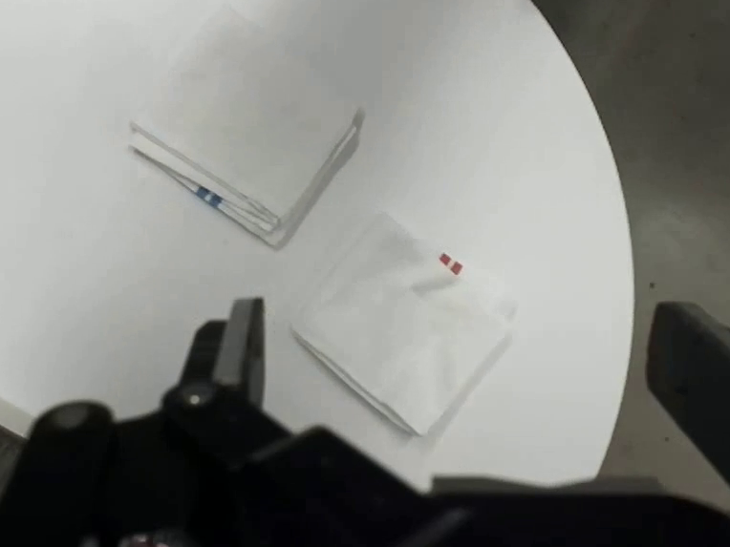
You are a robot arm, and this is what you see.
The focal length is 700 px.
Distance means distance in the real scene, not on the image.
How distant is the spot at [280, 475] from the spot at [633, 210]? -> 1635 millimeters
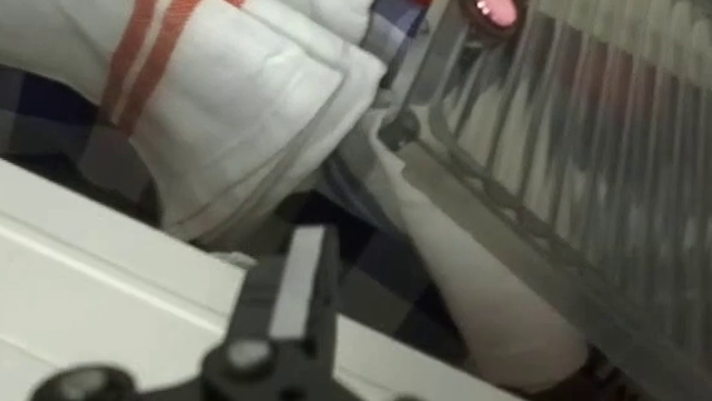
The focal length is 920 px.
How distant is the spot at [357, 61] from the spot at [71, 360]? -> 216 millimeters
